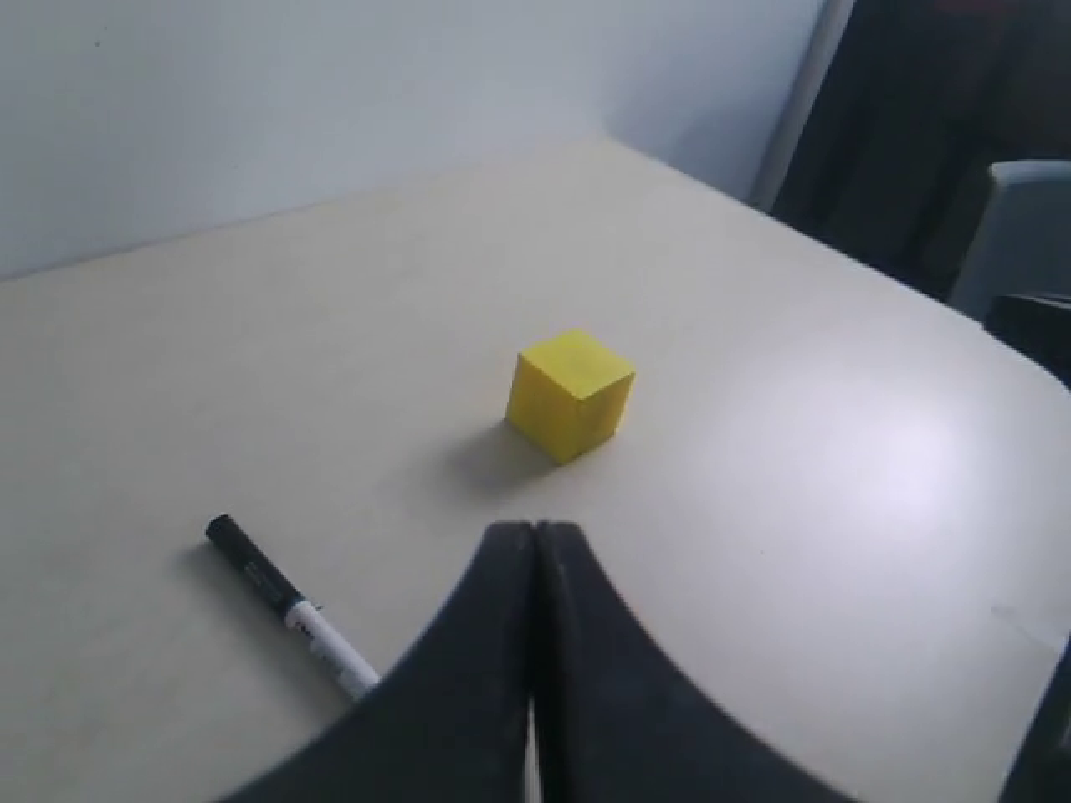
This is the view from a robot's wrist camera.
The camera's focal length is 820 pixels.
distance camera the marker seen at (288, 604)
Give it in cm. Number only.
42.8
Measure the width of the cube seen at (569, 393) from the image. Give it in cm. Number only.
9.1
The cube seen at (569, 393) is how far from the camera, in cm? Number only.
53.4
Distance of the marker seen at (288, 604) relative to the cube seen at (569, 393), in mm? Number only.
212
